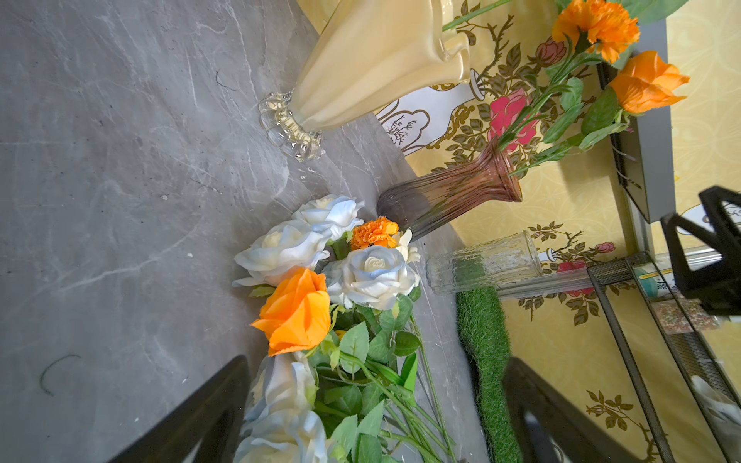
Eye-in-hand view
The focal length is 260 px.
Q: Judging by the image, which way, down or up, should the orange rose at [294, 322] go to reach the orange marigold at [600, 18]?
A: up
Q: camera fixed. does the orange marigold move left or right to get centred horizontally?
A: left
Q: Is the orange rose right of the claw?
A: no
